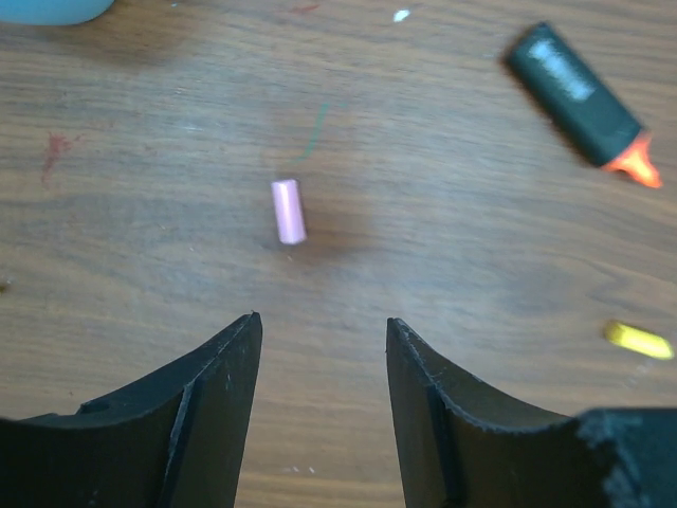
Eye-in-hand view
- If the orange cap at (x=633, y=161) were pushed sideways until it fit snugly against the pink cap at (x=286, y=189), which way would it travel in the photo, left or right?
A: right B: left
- B
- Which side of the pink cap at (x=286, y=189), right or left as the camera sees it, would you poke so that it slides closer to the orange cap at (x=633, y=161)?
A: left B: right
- A
